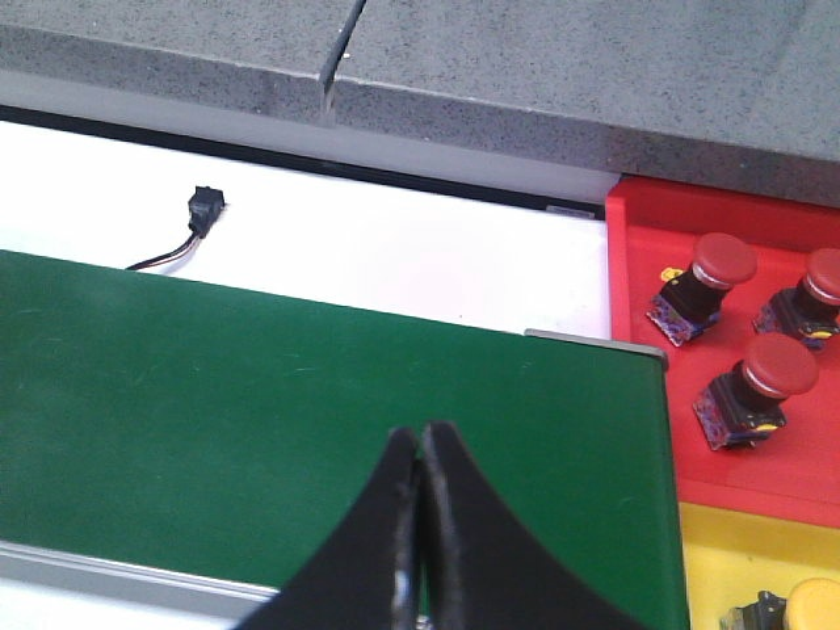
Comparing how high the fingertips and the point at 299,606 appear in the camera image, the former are higher.
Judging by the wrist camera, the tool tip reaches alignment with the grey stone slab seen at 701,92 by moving up.
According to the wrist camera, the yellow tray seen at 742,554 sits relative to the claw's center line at 18.4 centimetres down.
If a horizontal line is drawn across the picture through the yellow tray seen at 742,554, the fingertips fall above it.
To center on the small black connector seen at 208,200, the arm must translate left.
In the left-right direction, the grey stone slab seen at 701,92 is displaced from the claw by 19.8 centimetres right.
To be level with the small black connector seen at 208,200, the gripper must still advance 37.4 centimetres.
